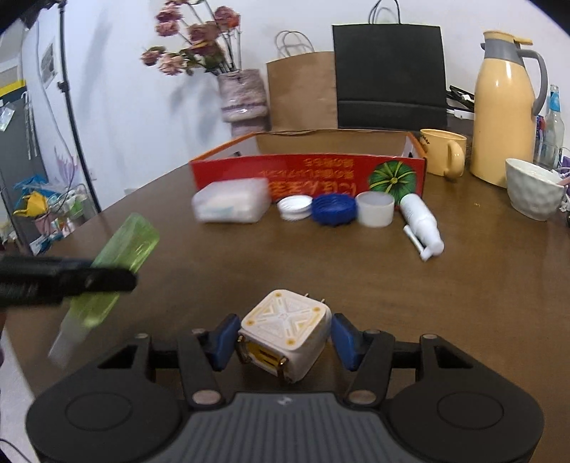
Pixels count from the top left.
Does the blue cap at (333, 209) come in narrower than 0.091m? yep
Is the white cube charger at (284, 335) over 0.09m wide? nope
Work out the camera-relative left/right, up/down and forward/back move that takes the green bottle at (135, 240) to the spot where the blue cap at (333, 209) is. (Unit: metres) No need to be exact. right 0.16m, then up 0.04m, then forward 0.11m
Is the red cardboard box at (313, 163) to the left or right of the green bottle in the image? right
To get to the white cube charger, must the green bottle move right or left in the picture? right
